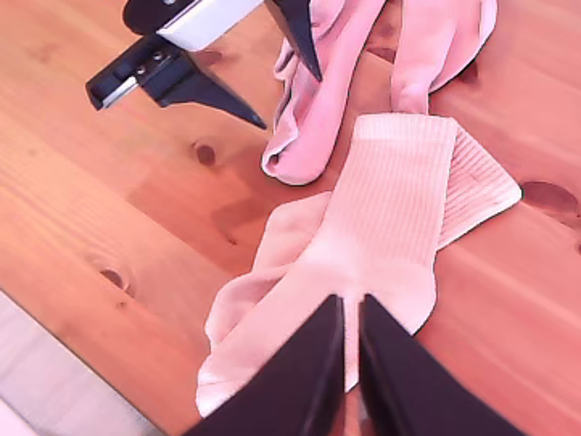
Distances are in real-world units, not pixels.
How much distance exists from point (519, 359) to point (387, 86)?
20.2 centimetres

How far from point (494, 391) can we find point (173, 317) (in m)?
0.18

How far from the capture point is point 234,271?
0.44 metres

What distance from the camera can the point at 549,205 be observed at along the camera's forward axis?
0.43m

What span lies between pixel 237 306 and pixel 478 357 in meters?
0.13

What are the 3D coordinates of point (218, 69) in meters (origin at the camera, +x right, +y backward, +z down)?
(-0.052, -0.517, -0.106)

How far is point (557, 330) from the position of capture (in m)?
0.39

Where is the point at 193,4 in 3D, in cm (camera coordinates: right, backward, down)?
(-4.1, -30.5, -9.0)

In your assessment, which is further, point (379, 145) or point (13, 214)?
point (13, 214)

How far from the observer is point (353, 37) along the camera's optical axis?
50.0 cm

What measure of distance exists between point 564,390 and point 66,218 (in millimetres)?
313

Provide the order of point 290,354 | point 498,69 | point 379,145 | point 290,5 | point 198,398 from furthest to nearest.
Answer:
point 498,69 → point 379,145 → point 290,5 → point 198,398 → point 290,354

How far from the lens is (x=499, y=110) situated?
464 millimetres

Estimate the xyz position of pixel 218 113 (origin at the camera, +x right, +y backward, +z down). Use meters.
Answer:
(-0.050, -0.498, -0.072)

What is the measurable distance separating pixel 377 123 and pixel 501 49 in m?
0.12

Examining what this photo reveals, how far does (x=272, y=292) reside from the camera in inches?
15.41

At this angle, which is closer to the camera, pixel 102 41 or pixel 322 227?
pixel 322 227

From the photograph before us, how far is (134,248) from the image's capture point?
0.46 meters

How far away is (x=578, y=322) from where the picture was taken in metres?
0.39

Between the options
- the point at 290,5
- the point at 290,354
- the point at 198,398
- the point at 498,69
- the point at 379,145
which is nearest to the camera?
the point at 290,354

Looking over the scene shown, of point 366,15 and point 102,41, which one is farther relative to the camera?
point 102,41

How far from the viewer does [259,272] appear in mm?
408

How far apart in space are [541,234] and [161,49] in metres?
0.24
